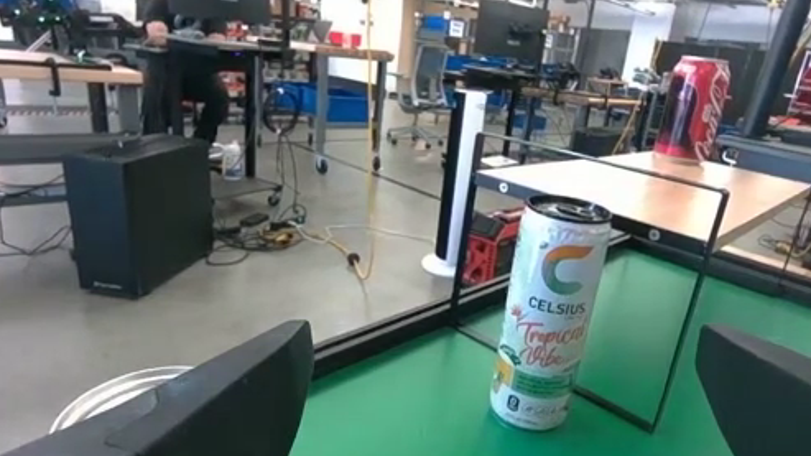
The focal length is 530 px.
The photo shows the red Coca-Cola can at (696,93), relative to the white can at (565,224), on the right.
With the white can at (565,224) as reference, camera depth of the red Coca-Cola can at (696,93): farther.
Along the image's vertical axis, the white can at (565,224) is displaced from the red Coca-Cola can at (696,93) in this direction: down.
